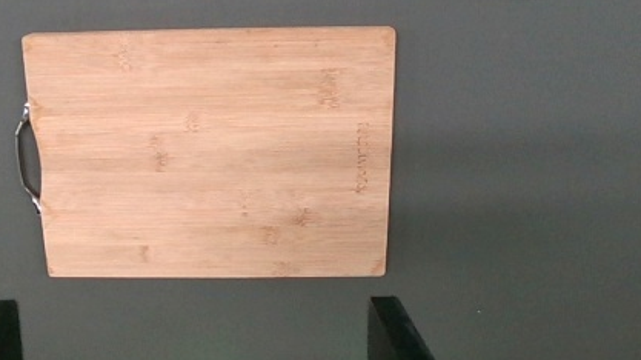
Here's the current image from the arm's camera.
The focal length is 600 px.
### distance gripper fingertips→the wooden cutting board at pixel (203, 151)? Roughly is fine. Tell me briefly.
389mm away.

